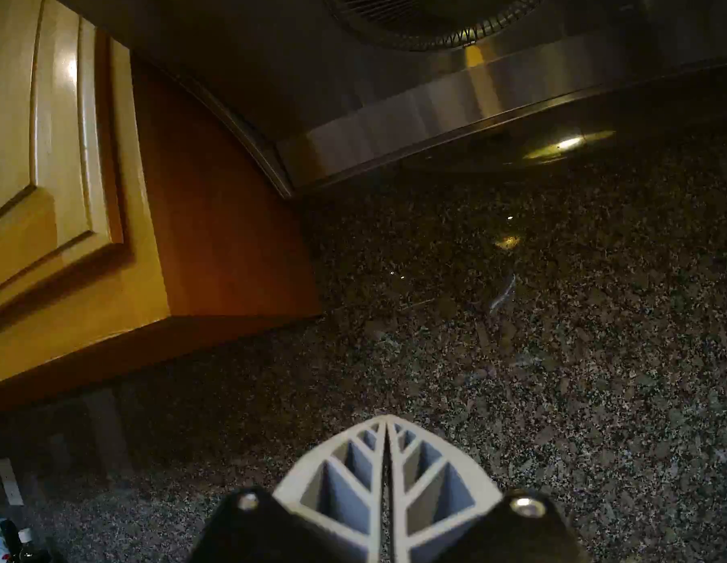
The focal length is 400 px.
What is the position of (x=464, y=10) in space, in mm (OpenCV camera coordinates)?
(84, -234, 321)

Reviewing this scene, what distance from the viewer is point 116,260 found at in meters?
0.284

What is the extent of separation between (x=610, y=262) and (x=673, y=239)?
0.081 m

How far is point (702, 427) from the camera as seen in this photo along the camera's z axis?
0.387m

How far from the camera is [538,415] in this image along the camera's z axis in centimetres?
44.5

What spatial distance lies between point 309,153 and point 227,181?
0.418 ft

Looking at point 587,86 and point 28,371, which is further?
point 587,86

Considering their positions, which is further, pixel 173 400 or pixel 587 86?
pixel 173 400

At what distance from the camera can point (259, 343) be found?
55.9 cm

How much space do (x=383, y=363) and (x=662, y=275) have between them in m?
0.356

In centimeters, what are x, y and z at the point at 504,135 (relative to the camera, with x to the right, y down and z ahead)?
(16.0, -17.1, 44.5)

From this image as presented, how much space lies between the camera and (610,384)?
16.71 inches

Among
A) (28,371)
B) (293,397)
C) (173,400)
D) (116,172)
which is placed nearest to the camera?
(116,172)

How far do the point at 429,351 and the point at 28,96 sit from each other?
1.619ft

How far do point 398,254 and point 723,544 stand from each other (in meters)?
0.571

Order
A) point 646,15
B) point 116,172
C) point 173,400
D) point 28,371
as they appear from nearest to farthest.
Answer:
point 116,172 → point 28,371 → point 646,15 → point 173,400

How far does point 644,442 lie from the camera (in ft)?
1.334

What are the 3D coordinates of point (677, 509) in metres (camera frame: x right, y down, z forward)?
(0.384, 0.275, 0.386)

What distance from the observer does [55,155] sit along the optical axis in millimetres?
285

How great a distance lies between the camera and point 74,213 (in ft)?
0.890

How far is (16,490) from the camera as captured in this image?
2.375ft

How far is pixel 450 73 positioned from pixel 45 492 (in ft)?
3.411

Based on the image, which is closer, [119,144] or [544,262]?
[119,144]
